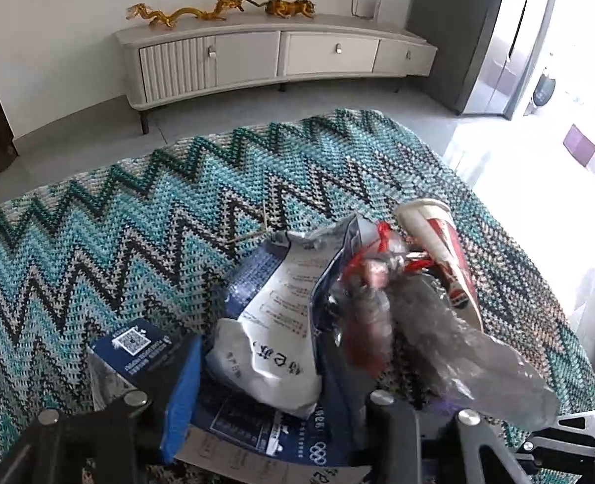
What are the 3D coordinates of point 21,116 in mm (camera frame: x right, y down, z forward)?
(-1189, -601, 836)

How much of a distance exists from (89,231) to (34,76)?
4.179 ft

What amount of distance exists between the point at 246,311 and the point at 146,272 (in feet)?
0.34

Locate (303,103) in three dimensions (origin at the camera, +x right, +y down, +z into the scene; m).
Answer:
(0.044, -0.654, 1.335)

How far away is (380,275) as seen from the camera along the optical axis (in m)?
0.15

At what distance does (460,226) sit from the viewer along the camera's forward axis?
0.27m

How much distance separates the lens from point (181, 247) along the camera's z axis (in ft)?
0.67

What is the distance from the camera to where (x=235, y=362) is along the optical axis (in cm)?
10.1

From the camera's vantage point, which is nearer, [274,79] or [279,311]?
[279,311]

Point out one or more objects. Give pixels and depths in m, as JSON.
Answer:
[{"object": "blue-white packet", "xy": [269, 363], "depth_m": 0.102}]

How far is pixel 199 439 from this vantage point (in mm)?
101

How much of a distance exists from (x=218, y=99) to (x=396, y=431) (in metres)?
1.43

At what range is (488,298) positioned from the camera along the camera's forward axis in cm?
21.9

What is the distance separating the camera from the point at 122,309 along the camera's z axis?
168mm

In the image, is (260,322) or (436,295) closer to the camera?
(260,322)

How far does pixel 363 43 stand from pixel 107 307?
1.62 metres

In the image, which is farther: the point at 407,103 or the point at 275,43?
the point at 407,103

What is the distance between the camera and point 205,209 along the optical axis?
0.23m
